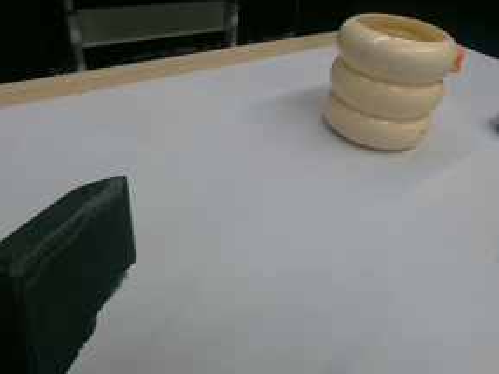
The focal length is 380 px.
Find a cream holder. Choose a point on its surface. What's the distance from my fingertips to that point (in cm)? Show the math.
Where the fingertips would meet: pixel (315, 190), depth ≈ 11.4 cm
Cream holder: pixel (399, 53), depth ≈ 28.9 cm
Forward = object depth − fingertip depth = 28.9 − 11.4 = 17.5 cm
Right of the fingertips ≈ 7.9 cm
Down from the fingertips ≈ -9.4 cm
Distance = √(forward² + right² + down²) = √(17.5² + 7.9² + (-9.4)²) = 21.4 cm
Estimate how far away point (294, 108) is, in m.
0.387
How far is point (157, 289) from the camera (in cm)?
20.3
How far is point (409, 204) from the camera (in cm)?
28.8
